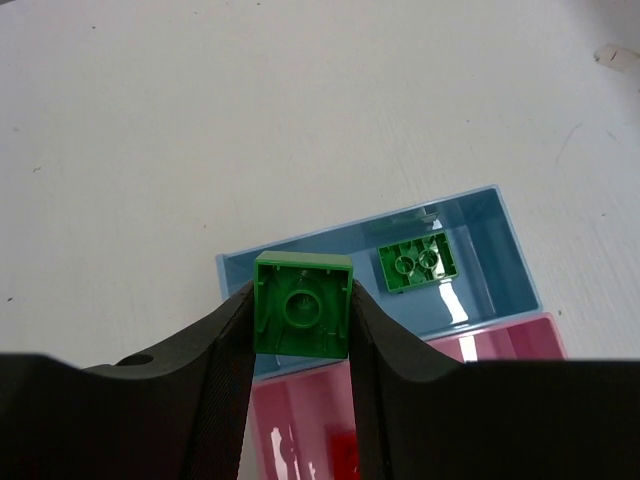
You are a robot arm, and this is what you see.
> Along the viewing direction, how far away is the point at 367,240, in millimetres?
265 millimetres
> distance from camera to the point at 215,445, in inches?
3.3 inches
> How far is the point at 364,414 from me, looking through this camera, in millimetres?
86 millimetres
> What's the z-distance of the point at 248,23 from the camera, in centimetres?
35.9 centimetres
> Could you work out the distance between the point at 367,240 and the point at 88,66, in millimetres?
323 millimetres
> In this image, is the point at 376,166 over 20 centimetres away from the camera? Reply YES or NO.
YES
